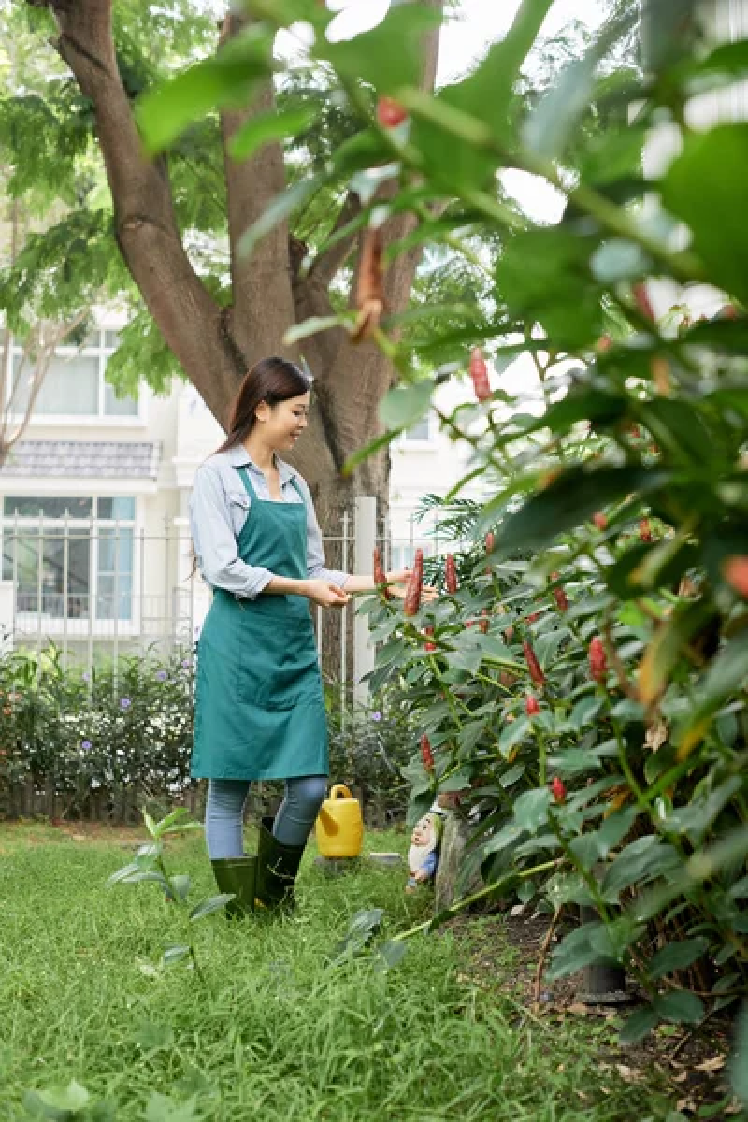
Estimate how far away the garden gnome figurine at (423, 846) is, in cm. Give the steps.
Edges: (430, 809), (419, 885)
Actual size: about 22.2 cm
Apparent size = sqrt((430 - 419)^2 + (885 - 809)^2) = 77 px
Focal length: about 1510 px
Distance = focal length * actual size / apparent size = 1510 * 22.2 / 77 = 435.4 cm
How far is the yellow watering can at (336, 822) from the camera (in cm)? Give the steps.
Edges: (339, 784), (339, 860)
Actual size: about 24.9 cm
Apparent size = 860 - 784 = 76 px
Distance = focal length * actual size / apparent size = 1510 * 24.9 / 76 = 494.7 cm
